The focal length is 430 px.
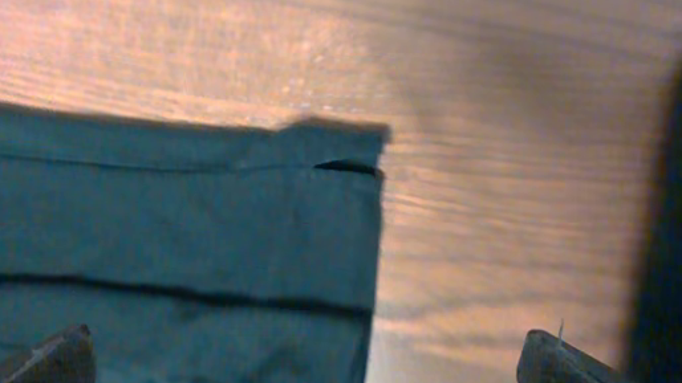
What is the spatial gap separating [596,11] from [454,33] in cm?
8.0

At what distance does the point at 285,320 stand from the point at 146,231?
11.0cm

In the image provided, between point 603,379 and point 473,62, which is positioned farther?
point 473,62

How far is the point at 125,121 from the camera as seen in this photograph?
28.2 cm

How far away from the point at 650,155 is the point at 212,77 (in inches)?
10.46

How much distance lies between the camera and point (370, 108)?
0.270 metres

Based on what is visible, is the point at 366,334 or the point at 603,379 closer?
the point at 603,379

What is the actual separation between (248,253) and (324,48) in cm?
13.9

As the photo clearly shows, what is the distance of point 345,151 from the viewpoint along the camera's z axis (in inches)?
10.52

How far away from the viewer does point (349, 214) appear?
0.266m

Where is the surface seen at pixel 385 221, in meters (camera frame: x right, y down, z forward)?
(0.026, 0.019, 0.266)

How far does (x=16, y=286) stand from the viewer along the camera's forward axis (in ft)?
0.924

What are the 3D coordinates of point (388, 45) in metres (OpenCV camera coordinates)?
(0.028, -0.090, 0.271)

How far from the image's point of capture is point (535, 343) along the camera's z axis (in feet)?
0.302

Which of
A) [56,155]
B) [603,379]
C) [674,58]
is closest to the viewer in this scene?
[603,379]

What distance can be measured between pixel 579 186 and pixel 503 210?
44mm

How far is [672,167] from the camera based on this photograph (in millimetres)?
252

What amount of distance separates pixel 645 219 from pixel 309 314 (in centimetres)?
20.1

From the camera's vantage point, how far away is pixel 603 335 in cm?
25.5

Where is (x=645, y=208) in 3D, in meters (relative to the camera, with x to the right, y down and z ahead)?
(0.172, 0.010, 0.256)

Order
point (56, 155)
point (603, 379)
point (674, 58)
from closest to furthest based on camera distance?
point (603, 379), point (674, 58), point (56, 155)

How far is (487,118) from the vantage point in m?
0.265

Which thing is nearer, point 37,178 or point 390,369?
point 390,369
